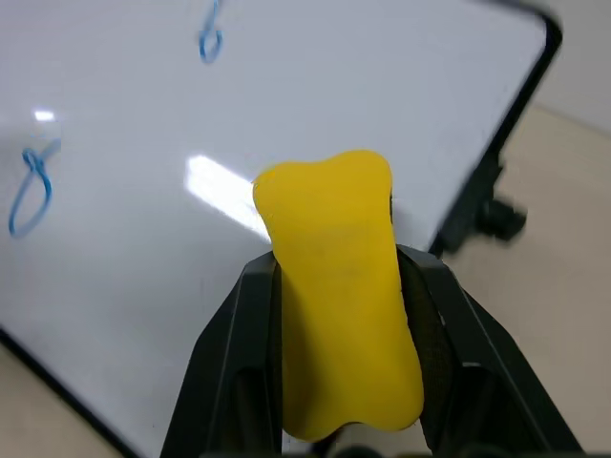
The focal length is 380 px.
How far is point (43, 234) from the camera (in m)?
0.135
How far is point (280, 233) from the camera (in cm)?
9.3
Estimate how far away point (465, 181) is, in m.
0.118
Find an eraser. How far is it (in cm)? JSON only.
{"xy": [338, 286], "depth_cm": 8.6}
